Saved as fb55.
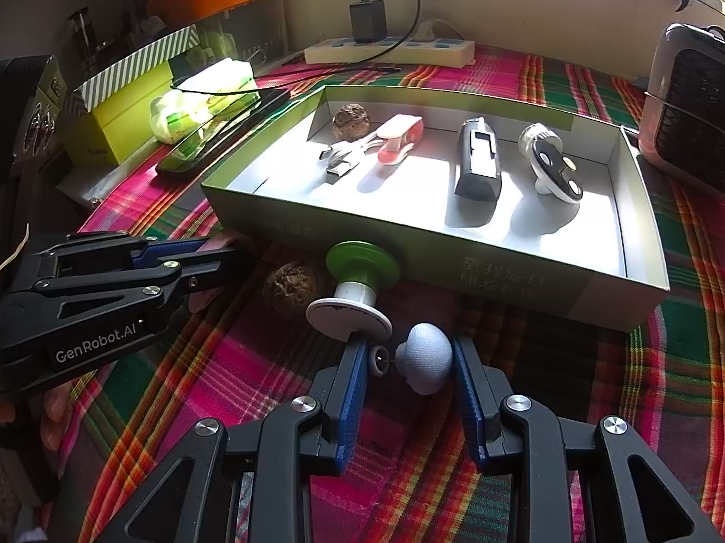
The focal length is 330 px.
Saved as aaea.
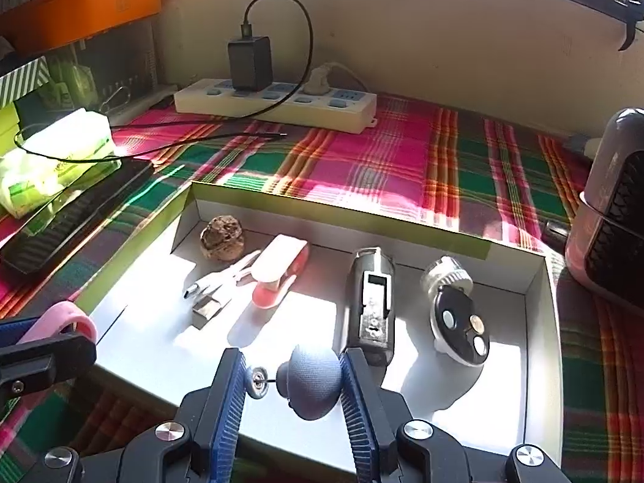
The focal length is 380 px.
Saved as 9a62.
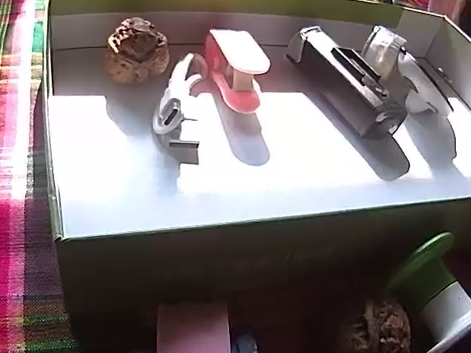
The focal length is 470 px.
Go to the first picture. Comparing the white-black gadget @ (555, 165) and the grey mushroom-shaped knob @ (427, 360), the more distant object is the white-black gadget.
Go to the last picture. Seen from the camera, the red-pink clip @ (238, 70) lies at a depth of 18.4 cm.
